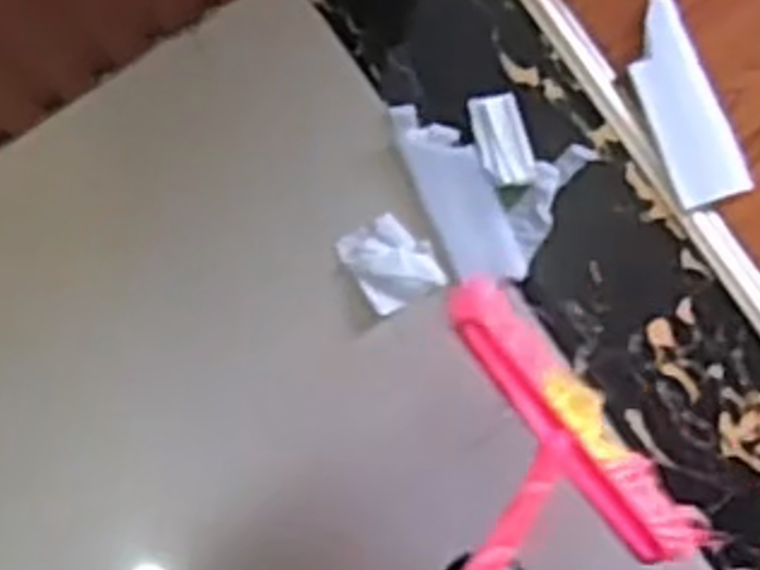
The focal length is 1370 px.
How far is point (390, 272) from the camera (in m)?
1.469
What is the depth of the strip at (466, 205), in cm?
149.0
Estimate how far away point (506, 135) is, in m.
1.493
